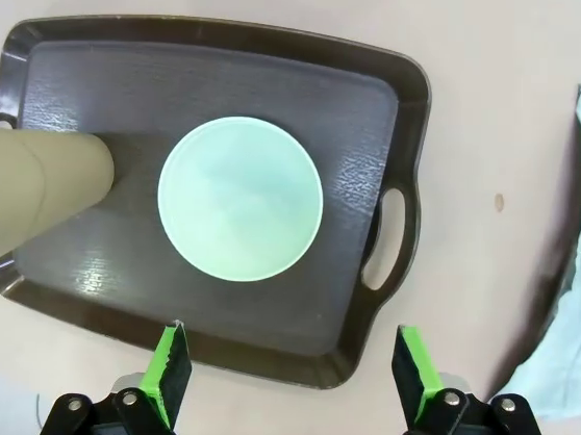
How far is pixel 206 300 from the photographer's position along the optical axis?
1.079ft

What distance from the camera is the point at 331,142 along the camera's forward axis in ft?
0.969

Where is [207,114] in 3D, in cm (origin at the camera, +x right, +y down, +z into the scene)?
(-6.7, -8.4, 29.5)

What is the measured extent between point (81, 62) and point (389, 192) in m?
0.297

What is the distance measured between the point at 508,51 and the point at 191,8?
0.901 feet

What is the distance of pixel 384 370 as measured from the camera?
339 mm

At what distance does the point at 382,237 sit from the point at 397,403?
7.14 inches

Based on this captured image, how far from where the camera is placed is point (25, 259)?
1.095 feet

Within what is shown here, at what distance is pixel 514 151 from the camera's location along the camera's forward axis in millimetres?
289

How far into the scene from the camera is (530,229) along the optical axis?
302 millimetres

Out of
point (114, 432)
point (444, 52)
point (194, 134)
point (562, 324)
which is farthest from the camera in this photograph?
point (562, 324)

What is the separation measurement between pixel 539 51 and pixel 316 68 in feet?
0.686

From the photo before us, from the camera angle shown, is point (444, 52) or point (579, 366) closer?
point (444, 52)

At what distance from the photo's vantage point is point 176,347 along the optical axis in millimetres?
123

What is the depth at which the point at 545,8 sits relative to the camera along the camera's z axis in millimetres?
257

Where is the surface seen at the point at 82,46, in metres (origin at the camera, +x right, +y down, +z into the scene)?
(-0.189, -0.159, 0.286)

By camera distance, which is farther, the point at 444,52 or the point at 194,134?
the point at 444,52

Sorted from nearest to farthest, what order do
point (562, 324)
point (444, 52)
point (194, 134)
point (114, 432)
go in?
point (114, 432) → point (194, 134) → point (444, 52) → point (562, 324)

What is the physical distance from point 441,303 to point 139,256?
28.0 cm

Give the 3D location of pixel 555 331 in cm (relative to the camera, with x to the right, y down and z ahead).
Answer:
(26.9, 11.2, 30.4)

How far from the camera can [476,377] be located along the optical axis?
0.337 meters

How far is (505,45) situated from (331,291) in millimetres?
269

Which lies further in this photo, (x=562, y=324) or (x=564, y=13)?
(x=562, y=324)
